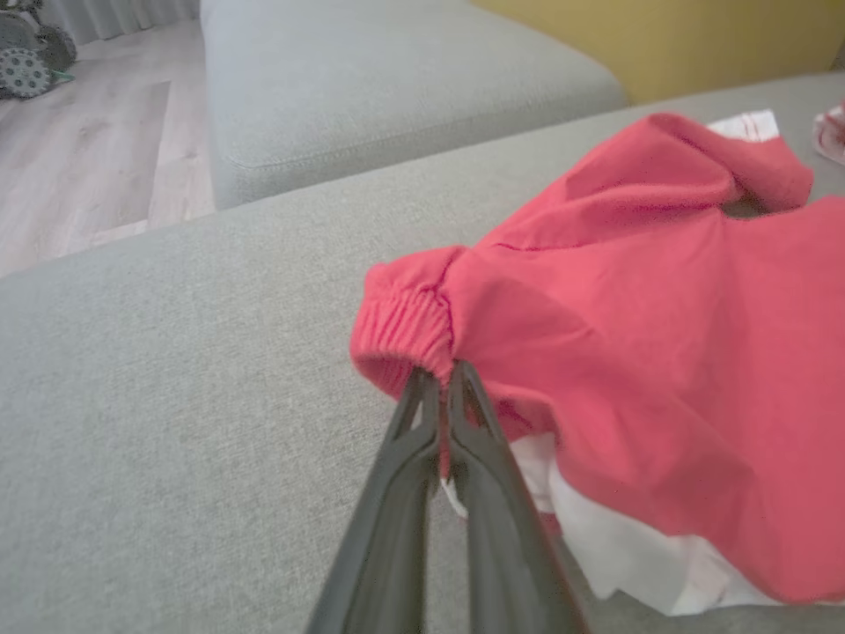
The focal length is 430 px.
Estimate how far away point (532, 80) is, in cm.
54.2
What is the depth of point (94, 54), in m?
2.28
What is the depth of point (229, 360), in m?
0.21
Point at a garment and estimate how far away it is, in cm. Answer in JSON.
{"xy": [756, 441], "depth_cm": 15.2}
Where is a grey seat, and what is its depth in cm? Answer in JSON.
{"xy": [135, 416], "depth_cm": 19.7}
